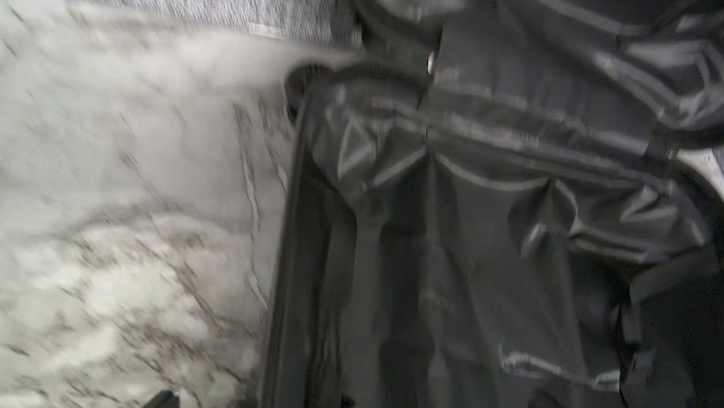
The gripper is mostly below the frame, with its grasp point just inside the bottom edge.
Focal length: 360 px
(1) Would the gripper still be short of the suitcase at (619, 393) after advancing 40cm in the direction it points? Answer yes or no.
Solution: no
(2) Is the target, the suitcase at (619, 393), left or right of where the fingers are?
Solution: Right, no doubt.
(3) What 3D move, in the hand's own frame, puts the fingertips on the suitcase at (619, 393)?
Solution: Move 26.5cm to the right, 22.2cm down and 17.0cm forward.
